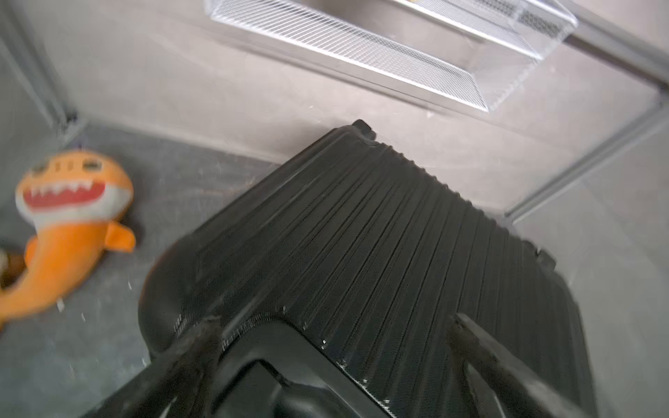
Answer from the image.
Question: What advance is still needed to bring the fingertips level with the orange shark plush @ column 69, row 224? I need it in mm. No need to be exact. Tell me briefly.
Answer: Something like 195 millimeters.

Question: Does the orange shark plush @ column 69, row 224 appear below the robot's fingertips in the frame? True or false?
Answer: False.

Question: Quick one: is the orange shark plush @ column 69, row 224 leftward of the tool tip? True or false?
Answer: true

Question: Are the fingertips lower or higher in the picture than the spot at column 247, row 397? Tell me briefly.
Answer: In the picture, the fingertips appear higher than the spot at column 247, row 397.

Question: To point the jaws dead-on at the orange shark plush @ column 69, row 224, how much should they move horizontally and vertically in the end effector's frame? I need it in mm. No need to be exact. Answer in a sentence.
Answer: Move the gripper 342 millimeters to the left and 72 millimeters down.

